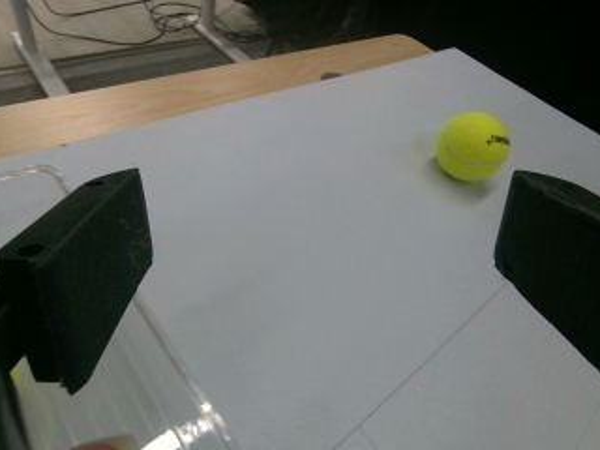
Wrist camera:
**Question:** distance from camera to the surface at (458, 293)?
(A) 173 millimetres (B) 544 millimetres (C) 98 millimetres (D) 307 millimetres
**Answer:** D

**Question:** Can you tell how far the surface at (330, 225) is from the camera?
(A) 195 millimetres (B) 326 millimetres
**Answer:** B

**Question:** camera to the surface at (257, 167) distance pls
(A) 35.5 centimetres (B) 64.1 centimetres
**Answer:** A

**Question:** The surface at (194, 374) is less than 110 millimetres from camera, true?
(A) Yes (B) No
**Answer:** B

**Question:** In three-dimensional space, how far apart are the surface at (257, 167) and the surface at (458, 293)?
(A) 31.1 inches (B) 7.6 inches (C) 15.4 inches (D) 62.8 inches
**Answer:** B

